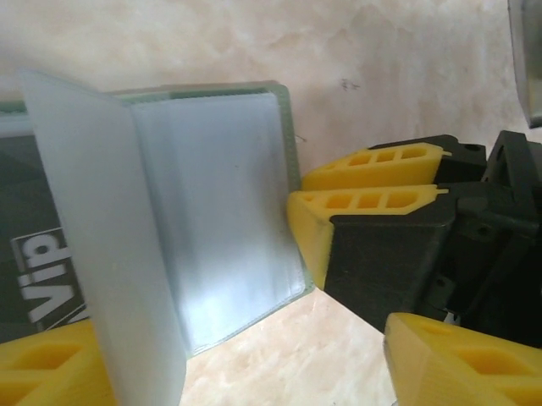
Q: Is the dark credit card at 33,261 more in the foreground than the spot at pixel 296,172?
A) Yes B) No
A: A
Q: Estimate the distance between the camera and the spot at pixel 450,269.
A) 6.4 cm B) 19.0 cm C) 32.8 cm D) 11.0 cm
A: D
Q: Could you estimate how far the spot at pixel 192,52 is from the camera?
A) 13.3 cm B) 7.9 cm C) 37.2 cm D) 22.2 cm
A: A
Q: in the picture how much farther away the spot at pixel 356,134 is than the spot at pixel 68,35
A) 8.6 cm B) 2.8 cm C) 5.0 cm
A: A
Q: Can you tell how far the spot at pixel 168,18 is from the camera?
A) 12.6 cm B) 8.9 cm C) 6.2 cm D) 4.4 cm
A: A
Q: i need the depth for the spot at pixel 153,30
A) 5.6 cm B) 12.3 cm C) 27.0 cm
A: B
